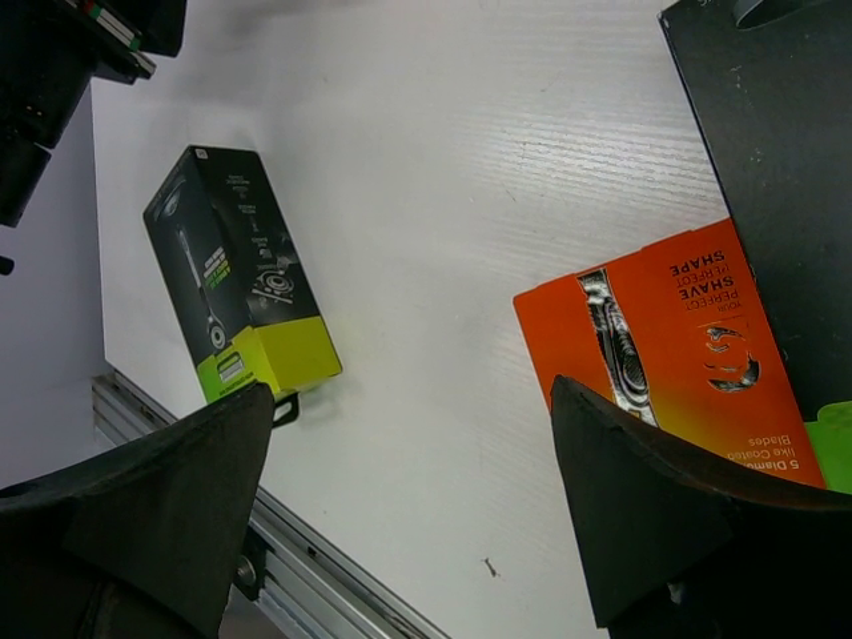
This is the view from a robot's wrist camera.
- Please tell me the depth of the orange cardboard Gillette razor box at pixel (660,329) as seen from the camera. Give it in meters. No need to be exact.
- About 0.21 m.
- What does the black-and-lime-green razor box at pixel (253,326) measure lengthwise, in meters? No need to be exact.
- close to 0.18 m
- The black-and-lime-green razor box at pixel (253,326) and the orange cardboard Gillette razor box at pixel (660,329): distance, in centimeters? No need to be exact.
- They're about 24 cm apart.
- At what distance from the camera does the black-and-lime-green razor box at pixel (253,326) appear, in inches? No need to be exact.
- Looks like 13 in.
